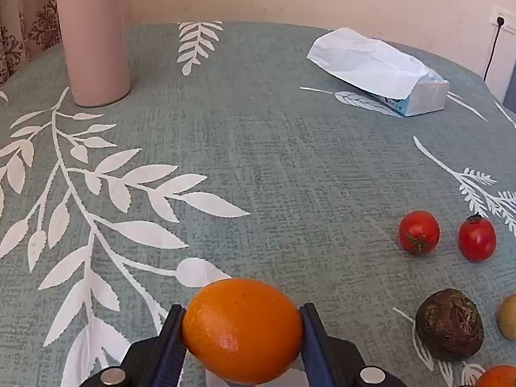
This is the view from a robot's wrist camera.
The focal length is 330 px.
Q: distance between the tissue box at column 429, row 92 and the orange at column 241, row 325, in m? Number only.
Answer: 0.341
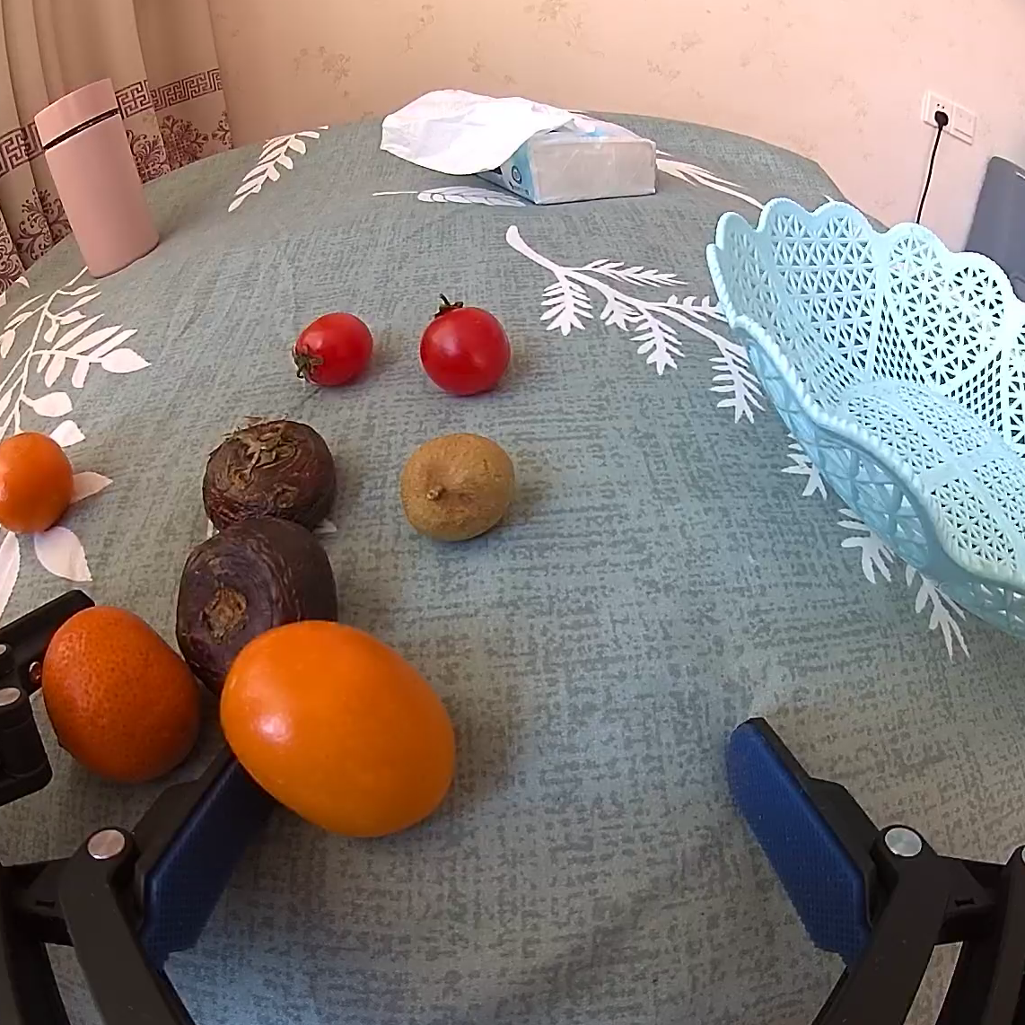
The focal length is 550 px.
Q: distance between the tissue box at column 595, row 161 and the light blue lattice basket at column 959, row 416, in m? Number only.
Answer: 0.247
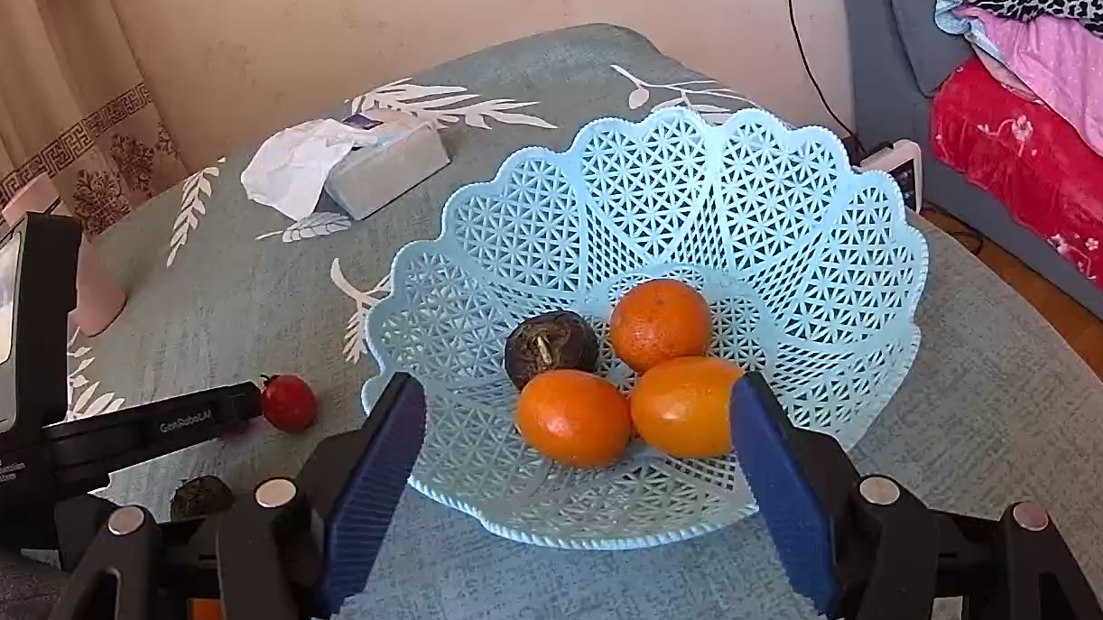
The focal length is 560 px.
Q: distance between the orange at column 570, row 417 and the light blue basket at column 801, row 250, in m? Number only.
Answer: 0.125
